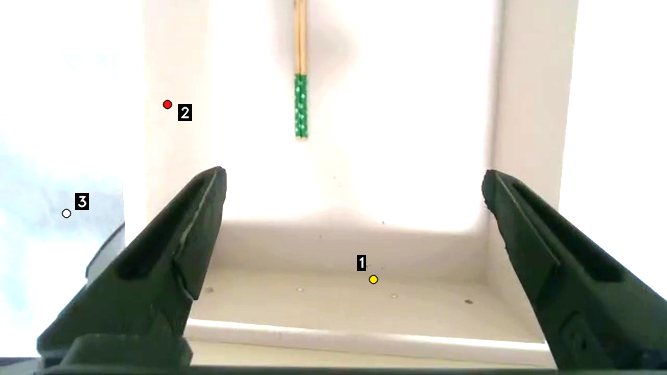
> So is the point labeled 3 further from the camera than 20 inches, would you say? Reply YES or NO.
YES
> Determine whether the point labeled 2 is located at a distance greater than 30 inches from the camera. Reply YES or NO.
NO
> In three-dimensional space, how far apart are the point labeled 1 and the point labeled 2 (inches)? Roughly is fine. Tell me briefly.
The real-world distance between the point labeled 1 and the point labeled 2 is approximately 11 inches.
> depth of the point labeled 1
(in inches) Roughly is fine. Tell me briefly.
The z-distance from the camera to the point labeled 1 is 15 inches.
